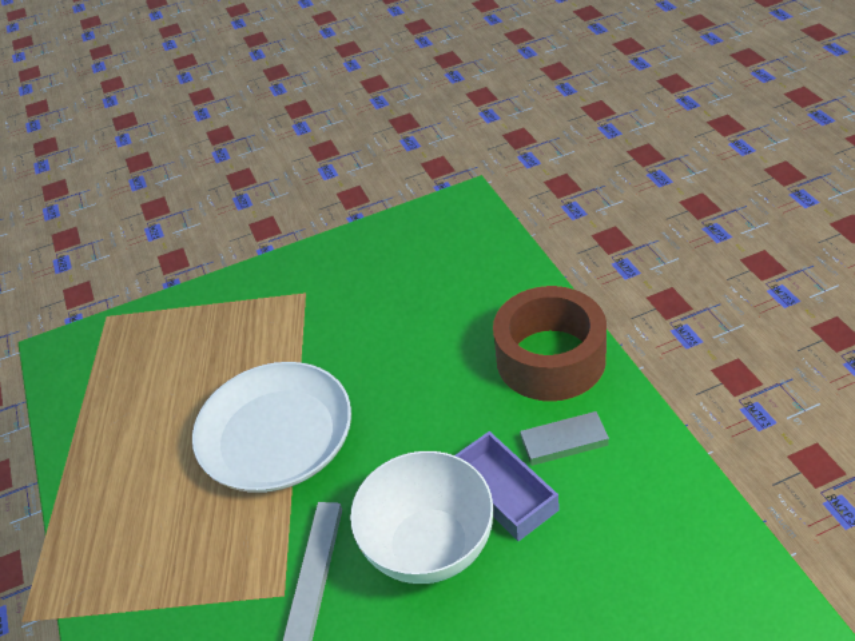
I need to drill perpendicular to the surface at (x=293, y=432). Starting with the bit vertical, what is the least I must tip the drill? 0 degrees
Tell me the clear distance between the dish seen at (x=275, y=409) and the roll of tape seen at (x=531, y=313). 146 millimetres
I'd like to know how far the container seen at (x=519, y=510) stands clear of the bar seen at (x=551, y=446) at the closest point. 13 millimetres
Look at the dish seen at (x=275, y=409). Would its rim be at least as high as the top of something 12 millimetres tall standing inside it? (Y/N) Y
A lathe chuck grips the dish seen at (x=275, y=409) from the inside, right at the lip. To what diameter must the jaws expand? 145 millimetres
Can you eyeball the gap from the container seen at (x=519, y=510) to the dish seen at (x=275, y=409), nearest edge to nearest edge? 100 millimetres
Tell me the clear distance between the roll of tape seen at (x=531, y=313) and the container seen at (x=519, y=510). 66 millimetres
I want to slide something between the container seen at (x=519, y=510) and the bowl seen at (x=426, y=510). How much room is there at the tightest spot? 7 millimetres
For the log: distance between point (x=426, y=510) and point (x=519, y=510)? 79 millimetres
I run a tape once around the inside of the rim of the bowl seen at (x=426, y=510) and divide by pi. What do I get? 112 millimetres
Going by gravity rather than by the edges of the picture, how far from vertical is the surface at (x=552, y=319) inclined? 0 degrees
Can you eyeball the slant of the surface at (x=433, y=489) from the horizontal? 52 degrees
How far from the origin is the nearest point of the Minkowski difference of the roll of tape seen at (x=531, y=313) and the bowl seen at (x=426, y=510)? 120 millimetres
